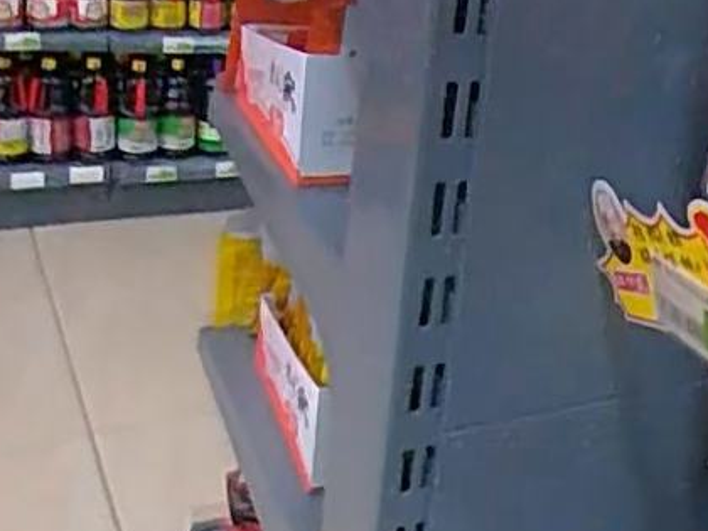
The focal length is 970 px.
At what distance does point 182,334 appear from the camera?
2.418m

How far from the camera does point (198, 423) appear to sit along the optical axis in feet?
7.194

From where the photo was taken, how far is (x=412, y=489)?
543 mm

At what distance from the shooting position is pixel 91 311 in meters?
2.459

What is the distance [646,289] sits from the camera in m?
0.478

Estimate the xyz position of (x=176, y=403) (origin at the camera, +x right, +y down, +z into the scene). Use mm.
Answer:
(-383, 298, 2259)

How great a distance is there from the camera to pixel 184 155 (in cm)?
260.1

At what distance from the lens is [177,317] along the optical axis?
2.470m

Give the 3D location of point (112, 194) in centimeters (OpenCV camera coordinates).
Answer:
(-61.3, -18.8, 258.6)

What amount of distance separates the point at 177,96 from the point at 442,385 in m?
2.153

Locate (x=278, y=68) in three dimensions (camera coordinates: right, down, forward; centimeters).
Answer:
(-5.7, -15.1, 74.0)

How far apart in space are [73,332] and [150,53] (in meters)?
0.707

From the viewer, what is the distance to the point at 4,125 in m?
2.457

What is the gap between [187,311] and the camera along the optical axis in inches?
97.19

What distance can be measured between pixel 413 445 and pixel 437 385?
0.114ft
